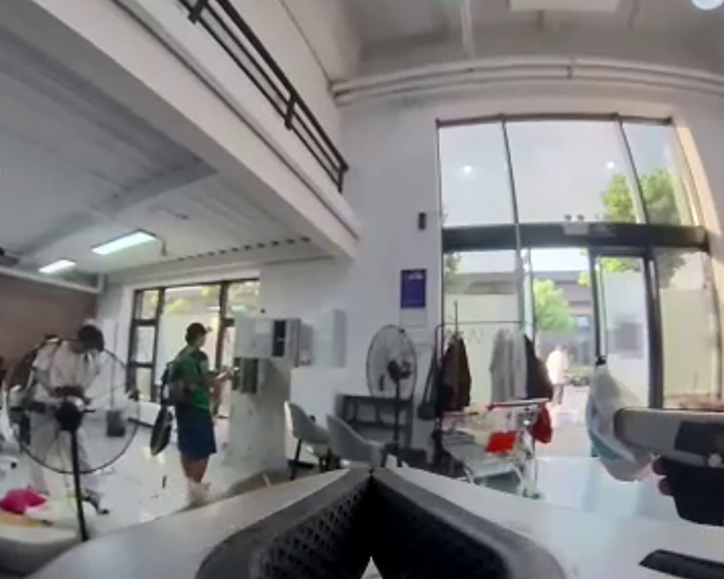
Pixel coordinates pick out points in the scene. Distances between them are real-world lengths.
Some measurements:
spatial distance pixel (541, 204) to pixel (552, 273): 89.3 cm
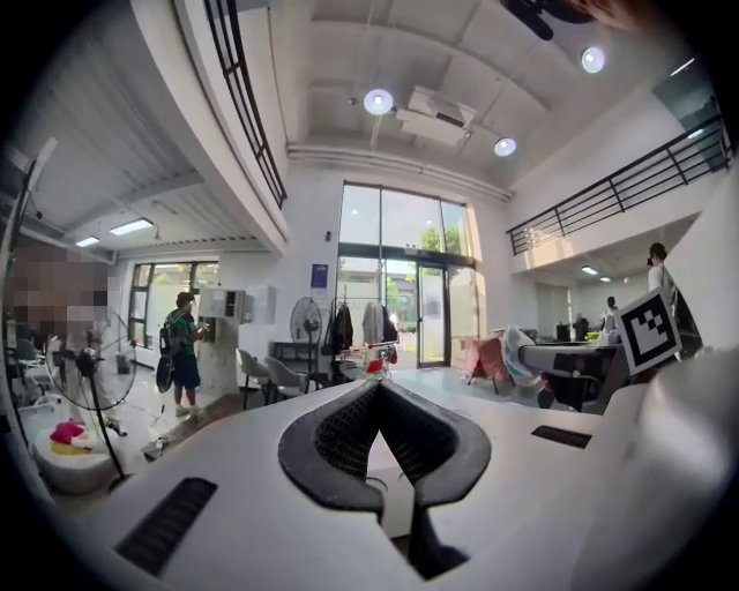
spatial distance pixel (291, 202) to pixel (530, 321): 719.7 cm
